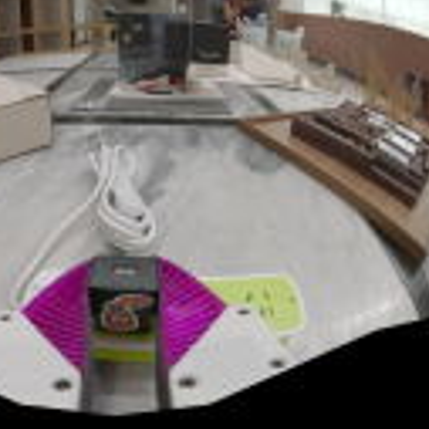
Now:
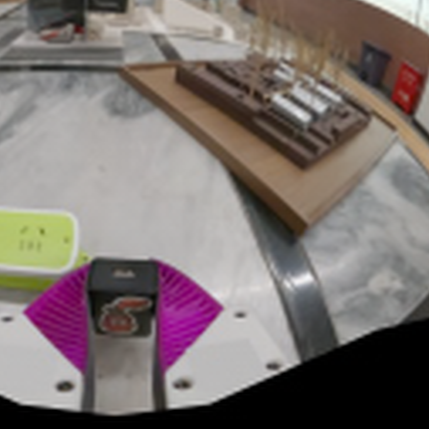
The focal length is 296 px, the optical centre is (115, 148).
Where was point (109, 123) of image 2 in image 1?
[254, 178]
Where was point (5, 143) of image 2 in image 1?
[158, 202]
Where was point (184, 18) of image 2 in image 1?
[262, 67]
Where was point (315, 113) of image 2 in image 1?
[410, 155]
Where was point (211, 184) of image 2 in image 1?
[357, 231]
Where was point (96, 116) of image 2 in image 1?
[238, 172]
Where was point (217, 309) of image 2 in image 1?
on the gripper
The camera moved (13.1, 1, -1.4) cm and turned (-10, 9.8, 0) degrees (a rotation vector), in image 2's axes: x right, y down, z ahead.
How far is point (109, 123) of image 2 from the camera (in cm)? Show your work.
Same point in image 1: (254, 178)
Lens distortion: too large to triangulate
Estimated depth: about 41.3 cm
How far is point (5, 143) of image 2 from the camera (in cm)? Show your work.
Same point in image 1: (158, 202)
Lens distortion: too large to triangulate
Estimated depth: about 35.8 cm
